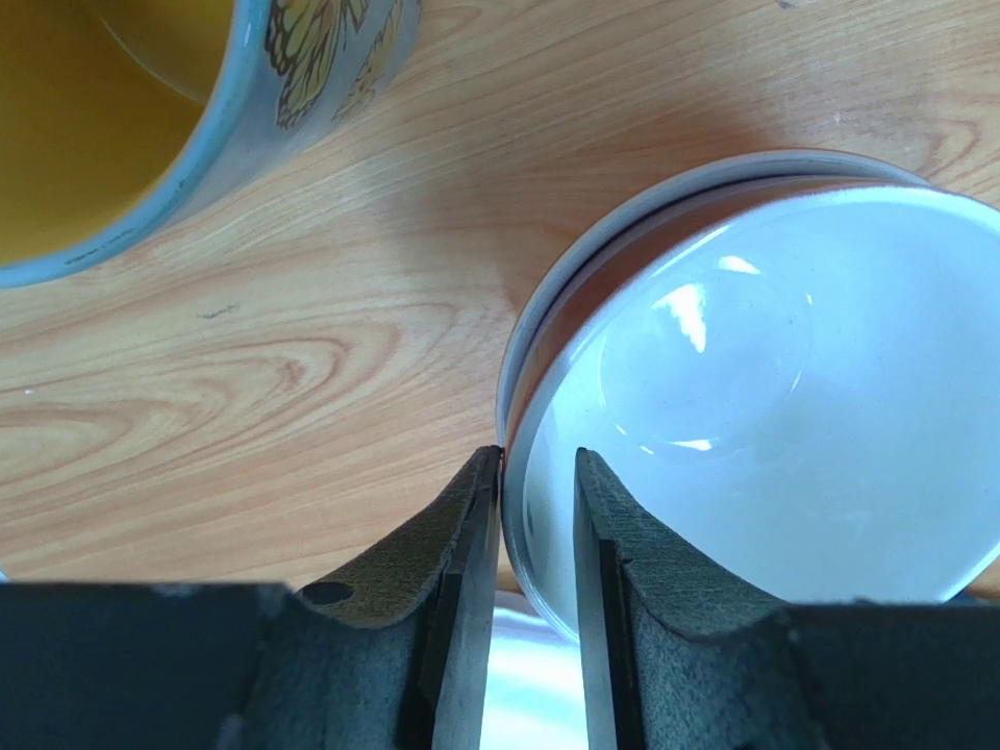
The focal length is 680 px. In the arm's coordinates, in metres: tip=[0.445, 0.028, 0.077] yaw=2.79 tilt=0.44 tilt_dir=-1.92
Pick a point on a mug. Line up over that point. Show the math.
Mug: pixel (75, 116)
Where the gripper would land: (539, 354)
Error right in the picture ~ -0.086 m
Error up in the picture ~ 0.072 m
Picture right, in the arm's axes = (cos(yaw), sin(yaw)) = (cos(2.79), sin(2.79)) = (-0.939, 0.344)
Picture up, in the arm's axes = (-sin(yaw), cos(yaw)) = (-0.344, -0.939)
Move = error right * picture right + error up * picture up = -0.086 * (-0.939, 0.344) + 0.072 * (-0.344, -0.939) = (0.056, -0.097) m
Goal = tip + move = (0.445, 0.028) + (0.056, -0.097) = (0.501, -0.069) m
Distance to move = sqrt(0.056**2 + (-0.097)**2) = 0.112 m
Lined up before the move (within 0.02 m)? 0.112 >= 0.02, so no
